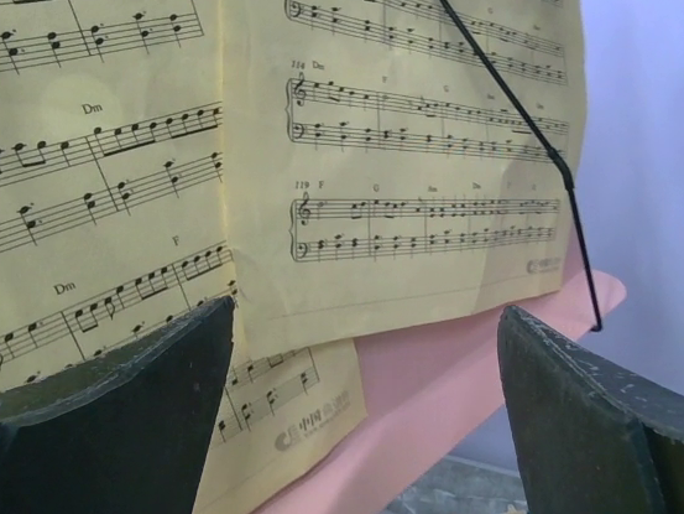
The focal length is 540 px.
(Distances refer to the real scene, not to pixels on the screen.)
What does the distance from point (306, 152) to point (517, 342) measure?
102 millimetres

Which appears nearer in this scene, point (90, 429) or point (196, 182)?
point (90, 429)

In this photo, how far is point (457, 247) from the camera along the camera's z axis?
230mm

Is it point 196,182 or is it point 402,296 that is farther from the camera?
point 402,296

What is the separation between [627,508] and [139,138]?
0.149 m

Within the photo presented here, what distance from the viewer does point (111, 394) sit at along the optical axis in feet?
0.286

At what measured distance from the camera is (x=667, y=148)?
505 millimetres

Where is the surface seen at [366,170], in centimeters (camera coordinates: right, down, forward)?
(1.0, -3.3, 20.4)

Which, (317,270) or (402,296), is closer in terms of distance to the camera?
(317,270)

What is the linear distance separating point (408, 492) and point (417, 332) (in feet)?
1.934

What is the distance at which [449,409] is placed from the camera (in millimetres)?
223

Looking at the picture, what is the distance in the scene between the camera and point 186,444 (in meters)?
0.119

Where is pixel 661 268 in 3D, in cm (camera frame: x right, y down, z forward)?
(34.7, 1.2, 55.1)

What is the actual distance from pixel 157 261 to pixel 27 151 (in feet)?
0.145

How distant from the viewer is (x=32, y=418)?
72mm

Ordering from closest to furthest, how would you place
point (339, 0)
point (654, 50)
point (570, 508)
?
1. point (570, 508)
2. point (339, 0)
3. point (654, 50)

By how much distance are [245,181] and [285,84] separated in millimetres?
37

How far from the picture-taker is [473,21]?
234 millimetres

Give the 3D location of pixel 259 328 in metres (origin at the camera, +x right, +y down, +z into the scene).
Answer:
(-0.027, 0.024, 0.181)

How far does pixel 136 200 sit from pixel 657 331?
0.601 meters

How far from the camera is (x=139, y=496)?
97 millimetres

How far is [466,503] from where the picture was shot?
0.700 m

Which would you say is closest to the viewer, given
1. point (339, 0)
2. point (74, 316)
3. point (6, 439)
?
point (6, 439)
